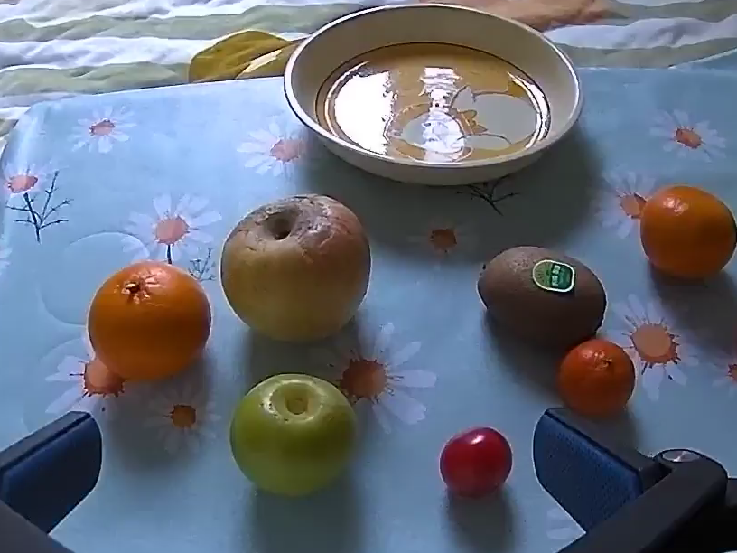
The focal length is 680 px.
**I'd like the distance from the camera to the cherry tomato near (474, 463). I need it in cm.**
From the lens, the cherry tomato near (474, 463) is about 26.4 cm away.

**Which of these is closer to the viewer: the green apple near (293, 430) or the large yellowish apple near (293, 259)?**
Comparing the green apple near (293, 430) with the large yellowish apple near (293, 259), the nearer to the camera is the green apple.

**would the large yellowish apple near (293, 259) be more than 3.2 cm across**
yes

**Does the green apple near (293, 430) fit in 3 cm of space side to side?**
no

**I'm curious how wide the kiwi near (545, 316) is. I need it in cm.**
Edge to edge, the kiwi near (545, 316) spans 4.4 cm.

